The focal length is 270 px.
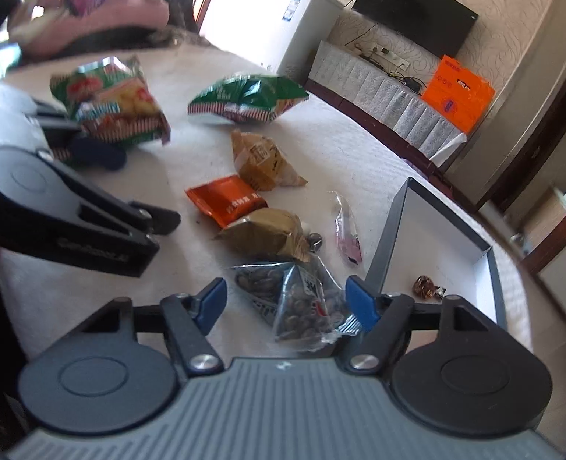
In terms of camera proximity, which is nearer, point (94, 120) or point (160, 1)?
point (94, 120)

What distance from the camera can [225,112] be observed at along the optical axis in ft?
0.998

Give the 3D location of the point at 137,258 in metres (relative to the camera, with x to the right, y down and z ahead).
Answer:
(-0.065, 0.014, 0.109)

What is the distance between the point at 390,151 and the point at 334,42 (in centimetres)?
208.6

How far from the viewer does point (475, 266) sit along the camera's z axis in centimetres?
32.8

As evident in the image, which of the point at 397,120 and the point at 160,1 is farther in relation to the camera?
the point at 397,120

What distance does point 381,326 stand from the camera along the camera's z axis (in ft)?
0.236

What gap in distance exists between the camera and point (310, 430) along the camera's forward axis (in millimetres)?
42

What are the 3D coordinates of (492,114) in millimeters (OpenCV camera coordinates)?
(1635, -875, 1503)

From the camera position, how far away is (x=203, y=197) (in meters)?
0.211

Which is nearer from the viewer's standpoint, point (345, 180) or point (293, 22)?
point (345, 180)

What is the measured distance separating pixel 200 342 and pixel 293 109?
45.4 centimetres

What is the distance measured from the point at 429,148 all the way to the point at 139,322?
1950 mm

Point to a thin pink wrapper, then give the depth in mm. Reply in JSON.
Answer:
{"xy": [347, 230], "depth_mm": 271}

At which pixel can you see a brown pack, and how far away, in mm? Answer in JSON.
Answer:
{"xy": [266, 233], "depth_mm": 177}

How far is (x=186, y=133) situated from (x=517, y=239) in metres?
3.344

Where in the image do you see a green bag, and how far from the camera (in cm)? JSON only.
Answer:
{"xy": [248, 97], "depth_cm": 28.3}

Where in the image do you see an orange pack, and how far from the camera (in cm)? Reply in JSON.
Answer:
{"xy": [226, 200], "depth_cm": 20.8}

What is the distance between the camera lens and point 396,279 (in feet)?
0.815

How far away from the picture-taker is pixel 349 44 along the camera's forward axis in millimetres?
1897

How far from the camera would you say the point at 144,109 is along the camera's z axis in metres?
0.201

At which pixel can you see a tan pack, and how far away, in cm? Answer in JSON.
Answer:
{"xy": [262, 163], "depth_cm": 24.2}

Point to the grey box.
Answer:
[388, 230]
